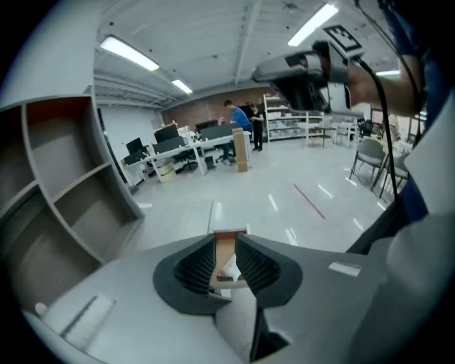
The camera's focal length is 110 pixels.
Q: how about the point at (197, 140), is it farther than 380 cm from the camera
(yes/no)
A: No
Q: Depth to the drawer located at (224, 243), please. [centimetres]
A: 37.8
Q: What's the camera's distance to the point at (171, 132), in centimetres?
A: 207.4
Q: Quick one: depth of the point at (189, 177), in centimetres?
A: 260.9
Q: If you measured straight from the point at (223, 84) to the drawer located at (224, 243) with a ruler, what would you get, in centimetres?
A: 544.4
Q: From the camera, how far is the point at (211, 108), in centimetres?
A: 422.0
